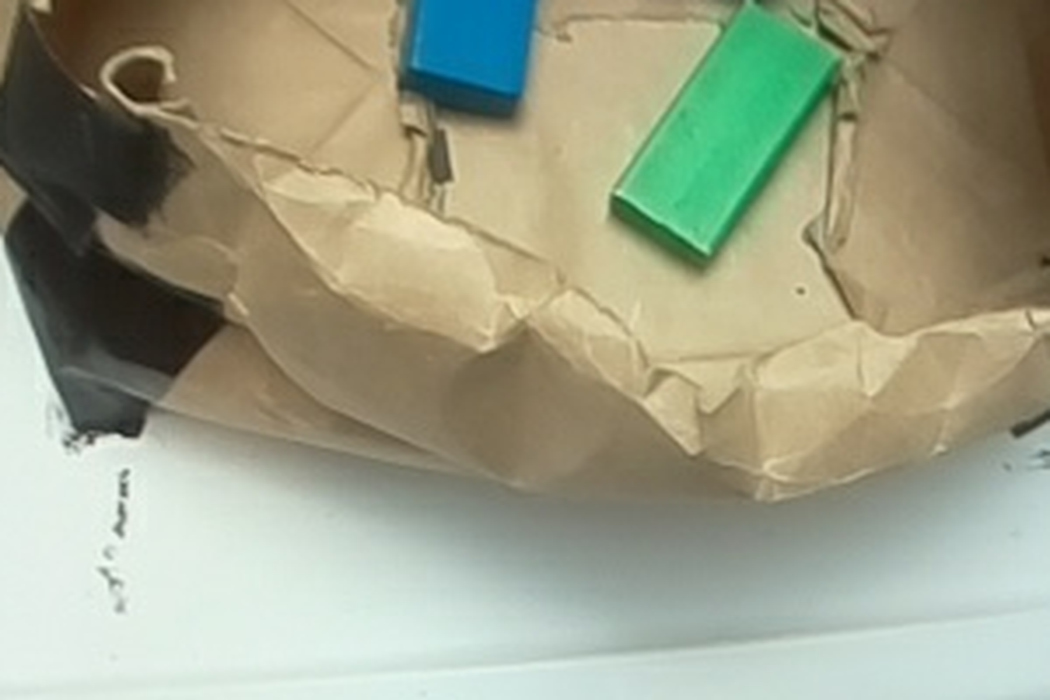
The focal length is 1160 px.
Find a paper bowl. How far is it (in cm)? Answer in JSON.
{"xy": [474, 327], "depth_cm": 18.3}
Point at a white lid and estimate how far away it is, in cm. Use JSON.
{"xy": [575, 572], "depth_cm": 28.3}
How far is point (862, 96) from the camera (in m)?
0.298
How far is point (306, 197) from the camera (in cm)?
18.4
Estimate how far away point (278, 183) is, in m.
0.184
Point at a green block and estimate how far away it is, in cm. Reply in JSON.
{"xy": [733, 131], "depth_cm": 28.7}
